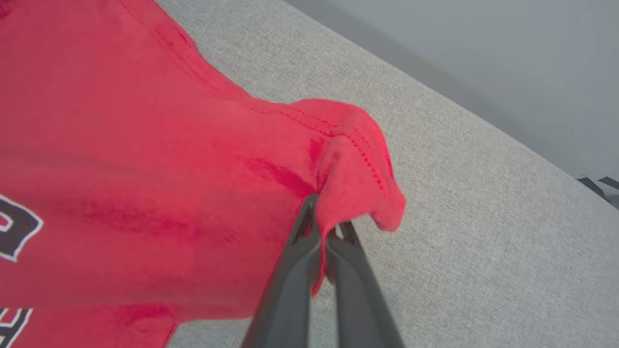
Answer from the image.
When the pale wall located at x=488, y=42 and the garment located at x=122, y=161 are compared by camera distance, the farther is the pale wall.
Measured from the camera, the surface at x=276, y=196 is 7 inches away.
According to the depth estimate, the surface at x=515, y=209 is 9 inches from the camera.
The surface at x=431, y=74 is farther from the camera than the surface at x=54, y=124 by 11 inches.
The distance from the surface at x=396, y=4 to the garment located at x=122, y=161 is 15 inches.
